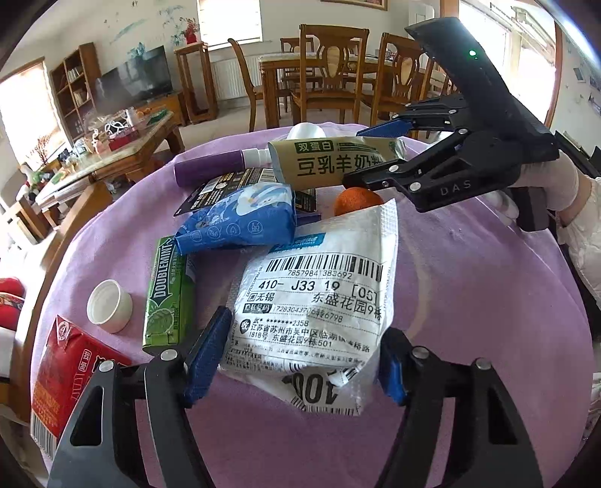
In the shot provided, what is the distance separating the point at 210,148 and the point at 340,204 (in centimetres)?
18.8

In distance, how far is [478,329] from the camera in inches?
4.02

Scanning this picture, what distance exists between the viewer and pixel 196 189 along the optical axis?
19.5 cm

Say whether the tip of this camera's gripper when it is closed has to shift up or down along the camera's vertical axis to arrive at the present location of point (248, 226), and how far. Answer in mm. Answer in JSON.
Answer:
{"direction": "up", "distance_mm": 48}

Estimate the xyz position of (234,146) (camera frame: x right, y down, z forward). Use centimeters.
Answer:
(-6.9, -12.0, 24.1)

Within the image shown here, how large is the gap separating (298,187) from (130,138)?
5.563 feet

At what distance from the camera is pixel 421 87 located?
3.982 feet

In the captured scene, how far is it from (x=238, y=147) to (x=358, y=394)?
25.6 centimetres

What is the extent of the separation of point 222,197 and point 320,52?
1.534m

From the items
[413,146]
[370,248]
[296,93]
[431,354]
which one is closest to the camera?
[431,354]

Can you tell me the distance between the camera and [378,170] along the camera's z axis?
0.458 ft

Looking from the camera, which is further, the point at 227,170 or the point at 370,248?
the point at 227,170

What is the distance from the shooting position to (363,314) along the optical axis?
0.082m

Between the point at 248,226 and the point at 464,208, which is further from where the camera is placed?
the point at 464,208

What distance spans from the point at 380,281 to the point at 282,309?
4.1cm

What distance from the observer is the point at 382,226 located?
104 mm

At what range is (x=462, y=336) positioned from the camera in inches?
4.00

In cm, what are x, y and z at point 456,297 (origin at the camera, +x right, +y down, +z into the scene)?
(10.2, 2.9, 11.8)

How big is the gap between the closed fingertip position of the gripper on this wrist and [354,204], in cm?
7.3

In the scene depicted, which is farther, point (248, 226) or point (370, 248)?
point (248, 226)

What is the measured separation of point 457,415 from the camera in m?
0.050

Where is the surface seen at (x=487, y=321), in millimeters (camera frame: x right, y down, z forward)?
(122, 44, 104)

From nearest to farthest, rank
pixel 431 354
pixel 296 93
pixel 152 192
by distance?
1. pixel 431 354
2. pixel 152 192
3. pixel 296 93

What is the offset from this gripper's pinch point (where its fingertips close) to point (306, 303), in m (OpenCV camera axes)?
(0.005, -0.015, -0.043)

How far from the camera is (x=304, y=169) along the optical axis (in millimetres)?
150

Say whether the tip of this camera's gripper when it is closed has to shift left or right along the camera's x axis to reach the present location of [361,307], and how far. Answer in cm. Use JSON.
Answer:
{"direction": "right", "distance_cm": 2.5}
